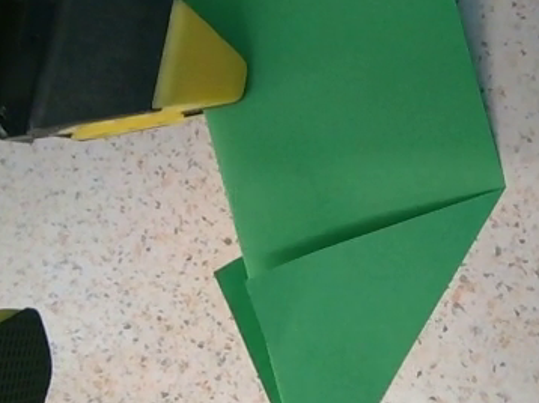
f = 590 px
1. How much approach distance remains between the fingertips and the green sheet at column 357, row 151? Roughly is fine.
5 inches or so.
